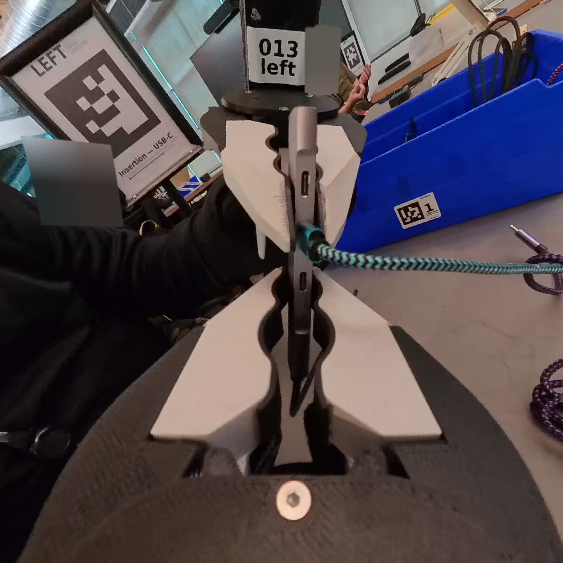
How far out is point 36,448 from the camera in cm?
26.2

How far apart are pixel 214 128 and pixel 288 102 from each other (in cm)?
5.7

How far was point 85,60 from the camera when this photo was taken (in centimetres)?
63.8

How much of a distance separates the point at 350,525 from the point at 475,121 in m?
0.29

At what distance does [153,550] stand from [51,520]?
22mm

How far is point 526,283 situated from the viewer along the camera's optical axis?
0.20m

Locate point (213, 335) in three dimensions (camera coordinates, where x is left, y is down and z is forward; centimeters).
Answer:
(2.1, 1.7, 9.1)

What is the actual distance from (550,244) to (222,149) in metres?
0.25

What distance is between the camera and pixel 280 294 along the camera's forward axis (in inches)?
4.71

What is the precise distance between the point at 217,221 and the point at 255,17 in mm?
175

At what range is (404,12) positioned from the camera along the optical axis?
12.219ft

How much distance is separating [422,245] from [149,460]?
317mm

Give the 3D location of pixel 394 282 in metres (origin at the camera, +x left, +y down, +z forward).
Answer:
(-0.115, 0.002, 0.287)

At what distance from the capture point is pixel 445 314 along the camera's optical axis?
0.726 ft

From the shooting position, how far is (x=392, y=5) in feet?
12.21

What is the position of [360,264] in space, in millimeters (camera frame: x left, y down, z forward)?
(-24, -5, 86)

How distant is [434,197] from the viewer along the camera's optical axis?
29.0cm

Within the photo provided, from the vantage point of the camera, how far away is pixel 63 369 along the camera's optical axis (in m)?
0.32
